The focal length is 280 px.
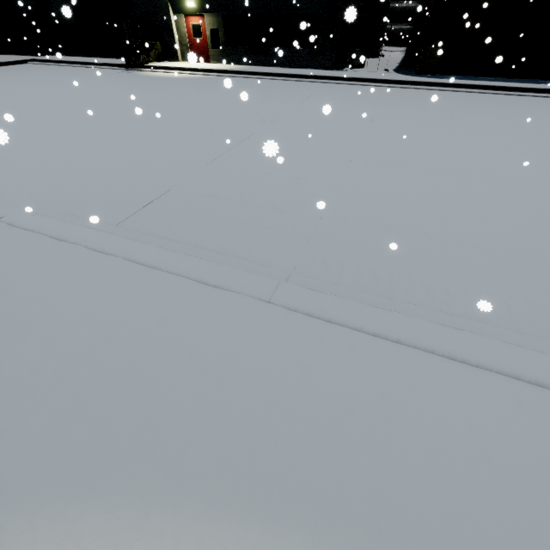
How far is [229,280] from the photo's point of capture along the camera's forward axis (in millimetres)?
3070

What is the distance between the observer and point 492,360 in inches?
92.4

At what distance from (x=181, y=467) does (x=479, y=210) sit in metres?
5.70

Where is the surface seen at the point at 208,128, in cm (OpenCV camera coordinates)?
(-202, -445, 836)

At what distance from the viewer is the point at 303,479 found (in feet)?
5.79

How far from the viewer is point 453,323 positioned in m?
2.91

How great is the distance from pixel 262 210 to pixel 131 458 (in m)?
3.80

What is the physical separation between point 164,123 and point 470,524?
10.6m

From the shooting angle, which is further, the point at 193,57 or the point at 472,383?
the point at 193,57

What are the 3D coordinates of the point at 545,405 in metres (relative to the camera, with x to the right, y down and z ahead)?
(2.07, 1.00, 2.11)

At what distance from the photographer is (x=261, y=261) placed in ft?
12.4

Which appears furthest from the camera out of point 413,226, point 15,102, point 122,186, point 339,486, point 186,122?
point 15,102

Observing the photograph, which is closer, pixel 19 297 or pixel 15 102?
pixel 19 297

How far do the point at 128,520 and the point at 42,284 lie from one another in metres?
2.62

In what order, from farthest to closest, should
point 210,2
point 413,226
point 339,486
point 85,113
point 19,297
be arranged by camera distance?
point 210,2 > point 85,113 > point 413,226 > point 19,297 > point 339,486

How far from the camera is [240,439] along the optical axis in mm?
1936

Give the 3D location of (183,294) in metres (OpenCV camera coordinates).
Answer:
(-0.98, 0.21, 2.94)

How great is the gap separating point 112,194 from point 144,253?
2.67 meters

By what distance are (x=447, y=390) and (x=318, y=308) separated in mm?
1249

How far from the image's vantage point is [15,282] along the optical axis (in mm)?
3076

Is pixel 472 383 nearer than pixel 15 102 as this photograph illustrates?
Yes

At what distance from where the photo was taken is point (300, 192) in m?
5.29

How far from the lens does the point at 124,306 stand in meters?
2.82
